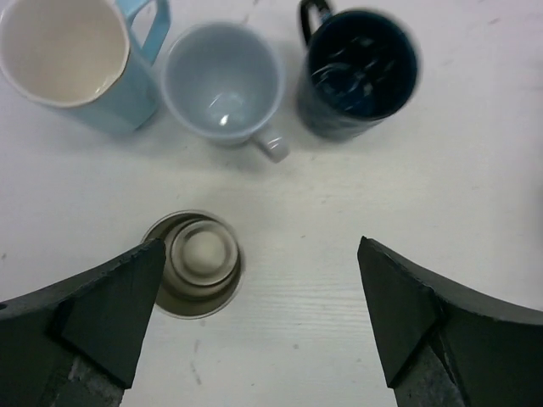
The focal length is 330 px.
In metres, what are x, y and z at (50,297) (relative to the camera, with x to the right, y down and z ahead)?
(-0.058, 0.023, 0.084)

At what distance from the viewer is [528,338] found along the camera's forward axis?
0.054m

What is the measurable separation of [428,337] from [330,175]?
10.08 inches

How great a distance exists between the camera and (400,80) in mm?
273

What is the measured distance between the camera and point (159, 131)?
0.323 metres

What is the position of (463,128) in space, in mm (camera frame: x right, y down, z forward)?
(197, -82, 346)

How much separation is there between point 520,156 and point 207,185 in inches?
13.04

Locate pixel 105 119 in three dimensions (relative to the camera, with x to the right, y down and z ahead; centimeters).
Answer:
(-12.7, -6.4, 24.3)

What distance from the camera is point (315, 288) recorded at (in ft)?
1.079

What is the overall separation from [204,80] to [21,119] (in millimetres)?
193

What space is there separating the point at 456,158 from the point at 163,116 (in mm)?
303

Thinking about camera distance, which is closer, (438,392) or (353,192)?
(438,392)

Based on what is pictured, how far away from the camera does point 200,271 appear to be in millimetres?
321

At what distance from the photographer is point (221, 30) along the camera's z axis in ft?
0.776

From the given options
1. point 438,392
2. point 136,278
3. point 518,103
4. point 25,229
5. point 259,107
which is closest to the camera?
point 438,392

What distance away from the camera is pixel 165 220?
0.316 metres

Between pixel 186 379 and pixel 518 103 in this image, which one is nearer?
pixel 186 379

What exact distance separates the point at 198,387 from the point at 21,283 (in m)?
0.194

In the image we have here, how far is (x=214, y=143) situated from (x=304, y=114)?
0.092 m

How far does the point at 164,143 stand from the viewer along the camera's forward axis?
0.323m

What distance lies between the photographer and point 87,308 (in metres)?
0.091

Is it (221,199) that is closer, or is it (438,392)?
(438,392)

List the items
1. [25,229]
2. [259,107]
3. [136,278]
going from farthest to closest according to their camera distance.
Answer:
[25,229] > [259,107] > [136,278]
